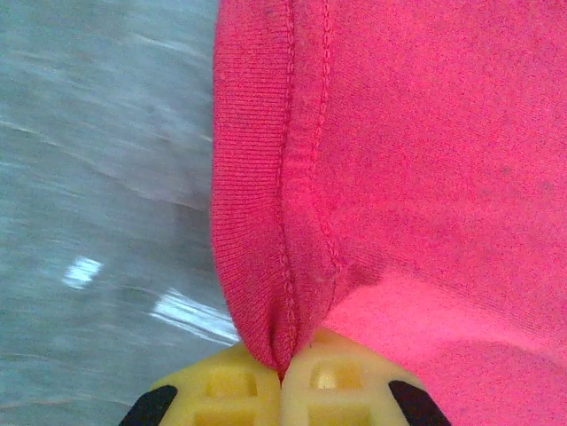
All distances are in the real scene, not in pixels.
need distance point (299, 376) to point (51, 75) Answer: 10.1cm
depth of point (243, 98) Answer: 9.5cm
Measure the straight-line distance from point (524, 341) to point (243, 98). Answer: 12.6cm
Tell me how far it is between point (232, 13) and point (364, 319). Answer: 10.0cm
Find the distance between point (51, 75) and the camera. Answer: 9.6cm
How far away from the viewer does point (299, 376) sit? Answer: 6.7cm
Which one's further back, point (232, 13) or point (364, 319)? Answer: Point (364, 319)
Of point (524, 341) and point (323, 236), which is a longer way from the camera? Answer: Point (524, 341)
